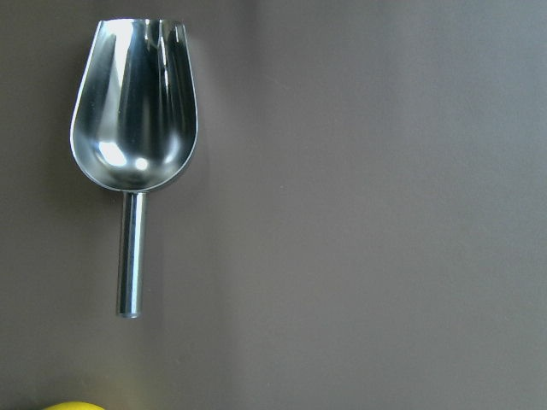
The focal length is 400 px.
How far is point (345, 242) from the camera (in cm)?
34.3
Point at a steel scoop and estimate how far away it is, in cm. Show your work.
Pixel: (133, 128)
Endpoints: (71, 151), (176, 175)
Size in pixels = sqrt((176 - 71)^2 + (175 - 151)^2) = 108 px
Actual size: about 7.8 cm
Distance = focal length * actual size / size in pixels = 400 * 7.8 / 108 = 28.9 cm
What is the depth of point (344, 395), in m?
0.354
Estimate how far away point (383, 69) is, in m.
0.329
